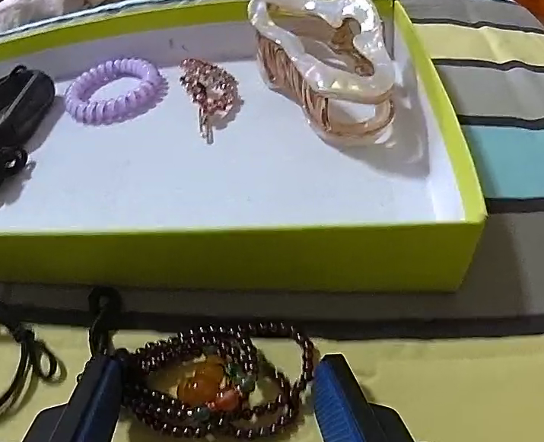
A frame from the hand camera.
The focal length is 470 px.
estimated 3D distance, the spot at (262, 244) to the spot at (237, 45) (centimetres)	15.0
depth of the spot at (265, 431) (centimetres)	11.5
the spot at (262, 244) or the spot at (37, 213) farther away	spot at (37, 213)
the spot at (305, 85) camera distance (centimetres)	17.4
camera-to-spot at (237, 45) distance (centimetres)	23.6
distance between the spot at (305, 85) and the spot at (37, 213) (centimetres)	11.8
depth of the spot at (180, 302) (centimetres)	14.5
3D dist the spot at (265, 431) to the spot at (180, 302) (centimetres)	5.1
